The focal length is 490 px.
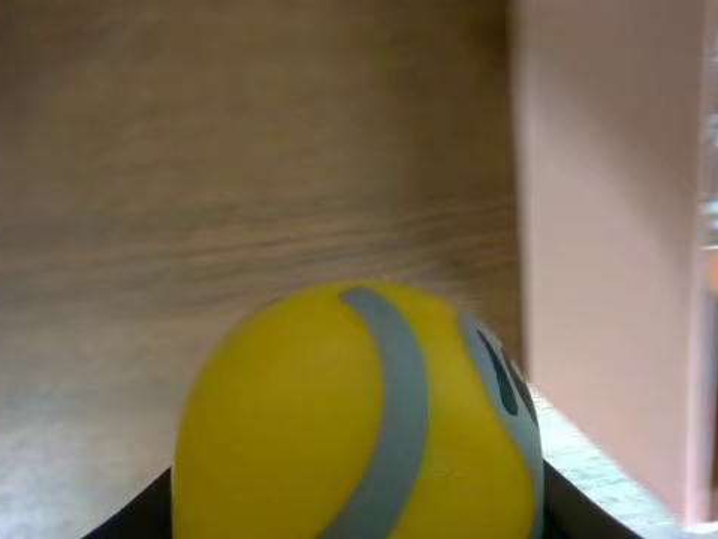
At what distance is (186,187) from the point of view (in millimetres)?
205

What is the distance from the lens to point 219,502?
0.062 meters

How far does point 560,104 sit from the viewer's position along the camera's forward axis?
0.187 meters

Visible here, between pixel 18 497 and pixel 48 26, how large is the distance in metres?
0.204

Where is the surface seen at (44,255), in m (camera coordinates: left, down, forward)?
(0.130, -0.006, 0.201)

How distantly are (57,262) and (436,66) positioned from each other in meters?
0.181

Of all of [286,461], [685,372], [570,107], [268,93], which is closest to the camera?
[286,461]

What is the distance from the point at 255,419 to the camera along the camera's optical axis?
6.4 centimetres

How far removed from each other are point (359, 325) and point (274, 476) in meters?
0.023

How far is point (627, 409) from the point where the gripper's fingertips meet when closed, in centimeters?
12.7

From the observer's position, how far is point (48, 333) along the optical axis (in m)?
0.208

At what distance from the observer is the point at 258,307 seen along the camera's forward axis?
0.722ft

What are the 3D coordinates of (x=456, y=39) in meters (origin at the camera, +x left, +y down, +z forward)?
(-0.042, -0.099, 0.209)

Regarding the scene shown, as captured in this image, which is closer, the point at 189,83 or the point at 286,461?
the point at 286,461

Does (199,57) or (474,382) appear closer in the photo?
(474,382)

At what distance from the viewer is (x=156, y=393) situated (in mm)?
221

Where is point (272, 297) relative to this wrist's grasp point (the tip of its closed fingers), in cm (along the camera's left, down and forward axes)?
(3.9, -2.1, 12.5)

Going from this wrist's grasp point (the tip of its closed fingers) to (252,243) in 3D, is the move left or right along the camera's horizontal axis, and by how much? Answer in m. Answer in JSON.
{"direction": "left", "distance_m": 0.047}

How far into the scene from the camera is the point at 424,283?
0.758 ft

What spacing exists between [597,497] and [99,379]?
27.1 cm

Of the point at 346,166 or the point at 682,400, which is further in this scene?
the point at 346,166

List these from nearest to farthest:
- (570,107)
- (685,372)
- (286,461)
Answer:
(286,461), (685,372), (570,107)

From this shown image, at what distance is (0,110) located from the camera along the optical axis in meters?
0.188

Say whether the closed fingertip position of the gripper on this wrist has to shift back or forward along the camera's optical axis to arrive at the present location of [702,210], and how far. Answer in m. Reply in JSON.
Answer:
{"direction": "forward", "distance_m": 0.035}

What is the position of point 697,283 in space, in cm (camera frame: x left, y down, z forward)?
(-9.6, 0.4, 13.5)

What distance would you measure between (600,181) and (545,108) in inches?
1.83
